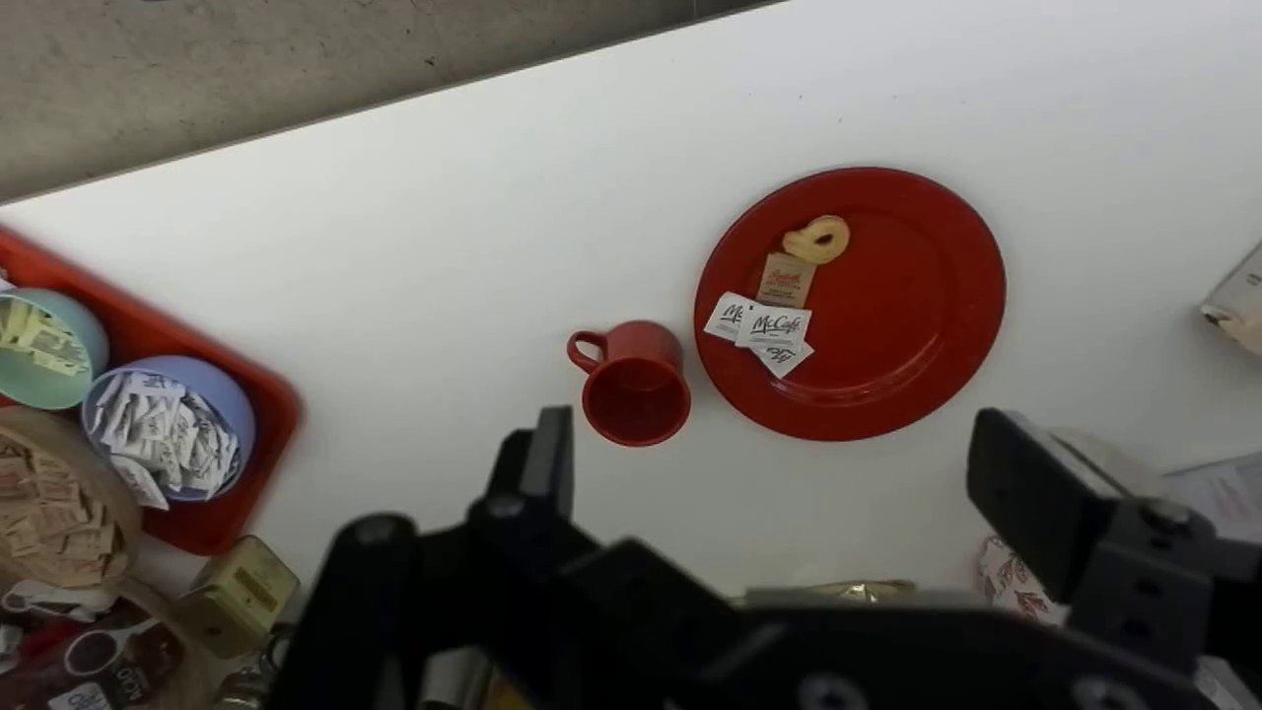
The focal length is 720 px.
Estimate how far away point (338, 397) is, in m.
0.723
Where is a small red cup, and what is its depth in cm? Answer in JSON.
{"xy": [635, 397], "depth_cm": 68.2}
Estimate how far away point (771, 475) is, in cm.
73.0
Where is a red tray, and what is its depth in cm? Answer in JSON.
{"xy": [281, 394], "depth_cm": 70.8}
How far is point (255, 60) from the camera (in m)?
1.419
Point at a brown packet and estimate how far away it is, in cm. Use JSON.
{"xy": [786, 280], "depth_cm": 62.3}
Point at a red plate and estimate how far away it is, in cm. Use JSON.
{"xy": [903, 315], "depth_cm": 63.3}
